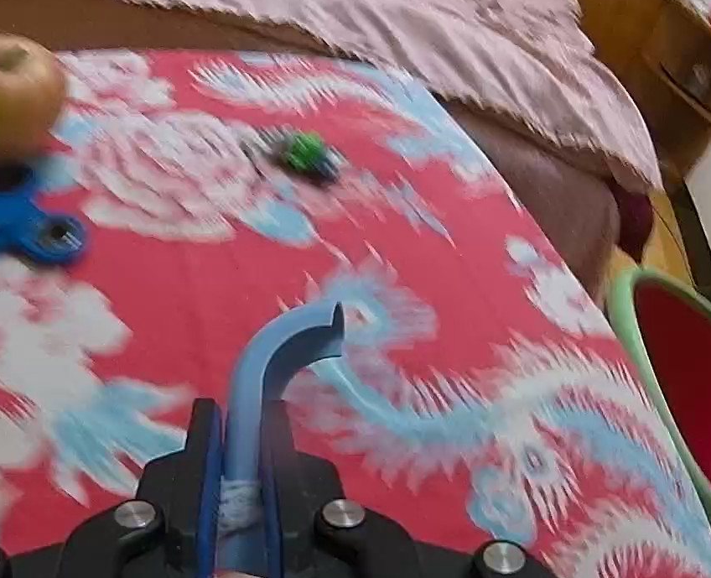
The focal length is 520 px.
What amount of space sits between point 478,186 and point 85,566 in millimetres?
337

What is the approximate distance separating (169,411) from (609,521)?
0.21 m

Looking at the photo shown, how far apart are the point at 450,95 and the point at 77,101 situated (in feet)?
1.72

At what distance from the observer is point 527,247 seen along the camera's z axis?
32.4cm

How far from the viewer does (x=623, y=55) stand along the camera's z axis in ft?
7.37

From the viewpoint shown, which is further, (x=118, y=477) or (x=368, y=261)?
(x=368, y=261)

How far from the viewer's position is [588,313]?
304 millimetres

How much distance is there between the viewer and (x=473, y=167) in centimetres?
36.8

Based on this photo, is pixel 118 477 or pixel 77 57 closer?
pixel 118 477

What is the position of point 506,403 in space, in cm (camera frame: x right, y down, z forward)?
(7.3, 5.3, 23.3)

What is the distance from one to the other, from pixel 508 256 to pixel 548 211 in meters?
0.44

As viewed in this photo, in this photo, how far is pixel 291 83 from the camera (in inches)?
14.18

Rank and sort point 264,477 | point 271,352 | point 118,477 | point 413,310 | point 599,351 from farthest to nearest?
point 599,351, point 413,310, point 118,477, point 271,352, point 264,477

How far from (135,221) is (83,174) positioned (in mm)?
45

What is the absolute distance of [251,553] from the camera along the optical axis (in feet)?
0.32

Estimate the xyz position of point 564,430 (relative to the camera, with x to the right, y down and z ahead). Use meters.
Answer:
(0.106, 0.069, 0.235)

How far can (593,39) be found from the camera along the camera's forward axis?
234.4 cm

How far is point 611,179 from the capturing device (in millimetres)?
692

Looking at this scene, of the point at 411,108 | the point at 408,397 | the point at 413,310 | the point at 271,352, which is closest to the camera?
the point at 271,352

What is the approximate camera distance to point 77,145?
0.24 meters

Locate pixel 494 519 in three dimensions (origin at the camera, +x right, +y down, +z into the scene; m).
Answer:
(0.061, 0.093, 0.193)

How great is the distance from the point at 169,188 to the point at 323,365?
0.12 meters

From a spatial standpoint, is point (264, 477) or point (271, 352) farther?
point (271, 352)
